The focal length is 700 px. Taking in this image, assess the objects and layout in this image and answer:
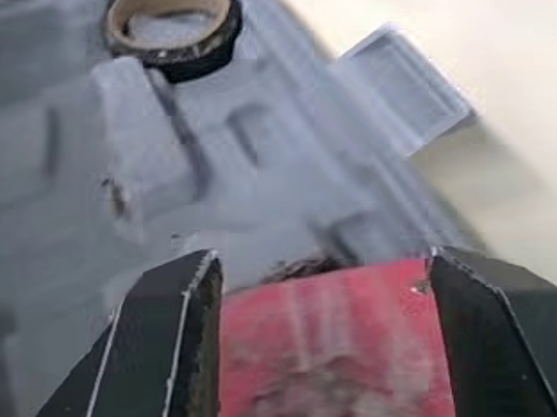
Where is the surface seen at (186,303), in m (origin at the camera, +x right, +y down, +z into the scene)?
(-0.010, 0.010, 0.073)

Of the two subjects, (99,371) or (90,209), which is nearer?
(99,371)

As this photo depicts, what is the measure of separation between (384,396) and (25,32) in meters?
0.17

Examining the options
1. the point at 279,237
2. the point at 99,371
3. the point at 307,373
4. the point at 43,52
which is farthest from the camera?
the point at 43,52

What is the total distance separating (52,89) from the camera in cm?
21.5

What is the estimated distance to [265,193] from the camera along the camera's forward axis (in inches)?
7.23

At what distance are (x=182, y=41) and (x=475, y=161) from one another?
94 millimetres

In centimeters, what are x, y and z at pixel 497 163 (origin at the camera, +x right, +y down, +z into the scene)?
(6.0, -1.2, 19.5)

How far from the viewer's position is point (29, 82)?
0.22 m

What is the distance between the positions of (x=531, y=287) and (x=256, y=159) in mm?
124

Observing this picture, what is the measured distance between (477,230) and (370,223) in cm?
2.9

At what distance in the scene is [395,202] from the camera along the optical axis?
175 millimetres

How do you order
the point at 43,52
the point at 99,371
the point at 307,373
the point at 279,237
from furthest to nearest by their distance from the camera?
the point at 43,52
the point at 279,237
the point at 307,373
the point at 99,371

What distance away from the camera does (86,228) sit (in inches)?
7.08

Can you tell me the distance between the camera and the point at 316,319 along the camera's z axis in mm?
130

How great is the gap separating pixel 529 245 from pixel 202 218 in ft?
0.27

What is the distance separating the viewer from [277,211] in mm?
179

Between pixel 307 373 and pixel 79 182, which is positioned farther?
pixel 79 182

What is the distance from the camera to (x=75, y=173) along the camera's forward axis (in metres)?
0.19

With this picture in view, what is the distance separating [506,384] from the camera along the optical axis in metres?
0.07

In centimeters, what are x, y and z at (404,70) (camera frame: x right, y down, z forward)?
(3.7, -4.1, 21.0)

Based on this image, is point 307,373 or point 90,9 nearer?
point 307,373
